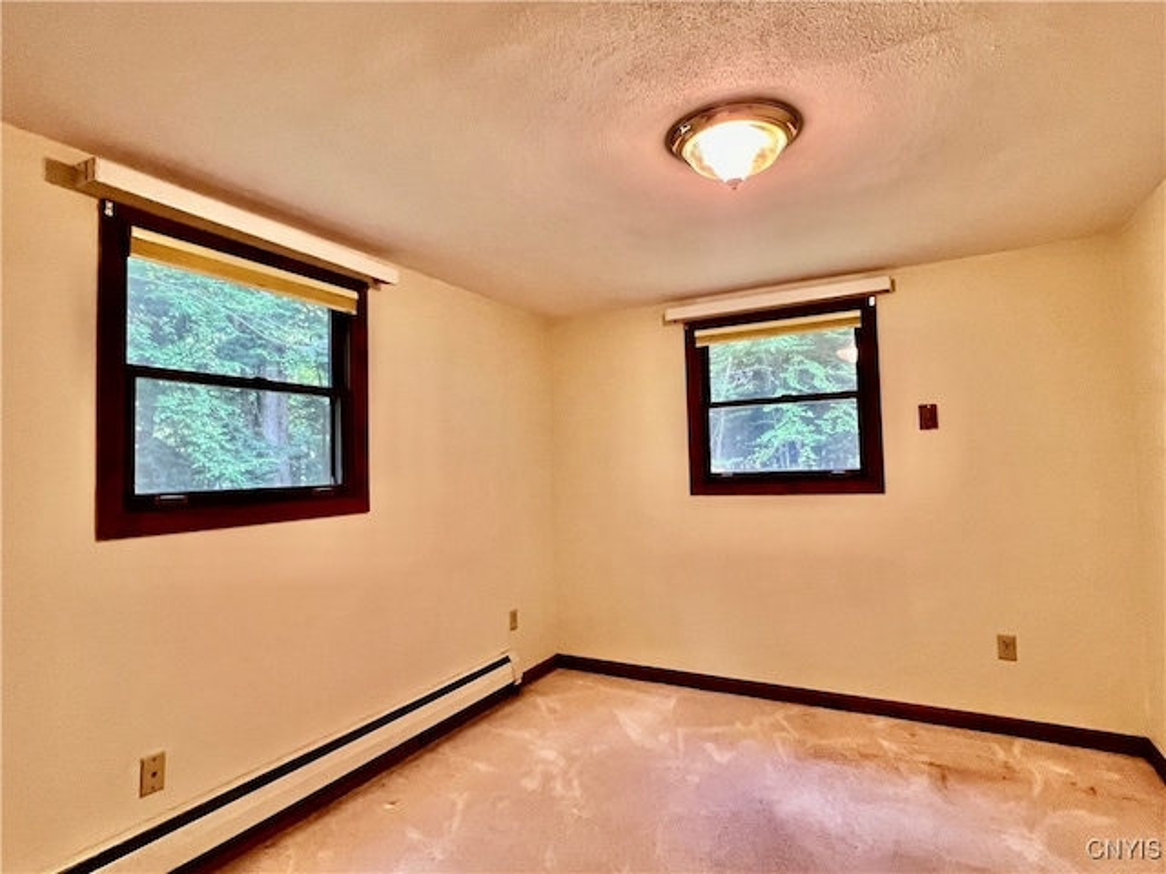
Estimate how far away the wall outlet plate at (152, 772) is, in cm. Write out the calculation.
Edges: (153, 754), (151, 795)
True size ≈ 13.0 cm
Apparent size = √((153 - 151)² + (795 - 754)²) = 41 px
Focal length ≈ 600 px
Distance from the camera = focal length × true size / apparent size = 600 × 13.0 / 41 = 190.2 cm
